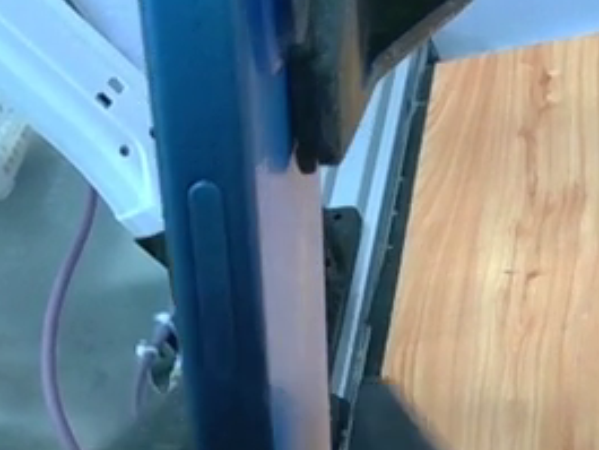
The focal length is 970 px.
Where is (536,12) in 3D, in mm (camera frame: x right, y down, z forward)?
(185, -165, 759)

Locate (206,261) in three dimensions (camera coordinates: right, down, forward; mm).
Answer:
(-8, 3, 80)

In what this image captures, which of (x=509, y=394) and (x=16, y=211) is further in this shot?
(x=16, y=211)

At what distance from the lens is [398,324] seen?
600 millimetres

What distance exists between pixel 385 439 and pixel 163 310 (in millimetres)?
596

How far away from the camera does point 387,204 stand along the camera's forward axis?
67.2cm

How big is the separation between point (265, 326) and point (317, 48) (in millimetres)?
29

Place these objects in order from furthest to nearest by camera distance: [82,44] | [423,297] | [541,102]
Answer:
[541,102] > [423,297] > [82,44]

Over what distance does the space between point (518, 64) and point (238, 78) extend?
0.671 m

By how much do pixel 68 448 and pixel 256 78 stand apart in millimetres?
606

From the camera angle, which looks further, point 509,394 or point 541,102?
point 541,102

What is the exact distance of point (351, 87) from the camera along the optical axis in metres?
0.105

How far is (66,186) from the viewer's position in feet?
2.791

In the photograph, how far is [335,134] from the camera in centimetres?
9.9

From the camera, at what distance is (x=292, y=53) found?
3.69 inches

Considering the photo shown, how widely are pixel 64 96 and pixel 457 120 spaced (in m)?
0.318

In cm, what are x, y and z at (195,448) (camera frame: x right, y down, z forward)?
(-0.9, 2.0, 8.8)

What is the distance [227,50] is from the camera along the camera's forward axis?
73mm

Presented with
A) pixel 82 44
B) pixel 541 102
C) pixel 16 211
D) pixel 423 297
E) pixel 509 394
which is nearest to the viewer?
pixel 82 44

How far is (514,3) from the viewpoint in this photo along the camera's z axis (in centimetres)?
75.7

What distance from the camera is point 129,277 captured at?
2.413 feet

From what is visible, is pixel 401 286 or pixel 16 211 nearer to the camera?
pixel 401 286

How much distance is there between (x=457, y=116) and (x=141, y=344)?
0.278 meters
